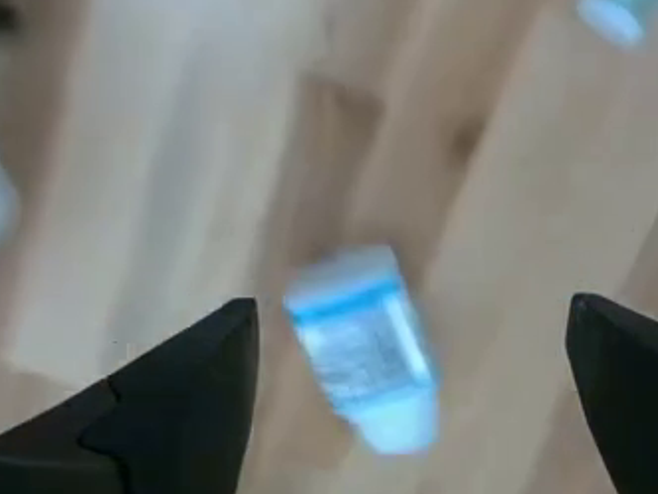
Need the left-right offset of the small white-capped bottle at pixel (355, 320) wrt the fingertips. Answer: left: 1 cm
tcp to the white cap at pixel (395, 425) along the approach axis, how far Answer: 14 cm
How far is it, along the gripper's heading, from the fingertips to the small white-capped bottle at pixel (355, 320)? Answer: 14 cm
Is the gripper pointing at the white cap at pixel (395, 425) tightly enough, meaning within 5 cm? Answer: no
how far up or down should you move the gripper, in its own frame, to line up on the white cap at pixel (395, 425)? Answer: down: 13 cm
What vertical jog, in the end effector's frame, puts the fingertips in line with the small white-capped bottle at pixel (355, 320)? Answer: down: 8 cm
